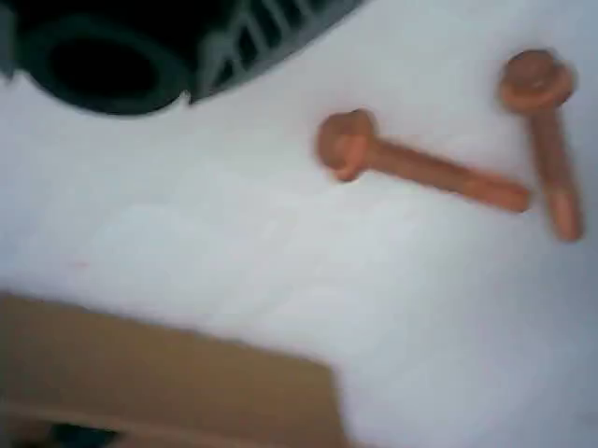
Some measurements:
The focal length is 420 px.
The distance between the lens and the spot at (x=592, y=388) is 19.6 cm.
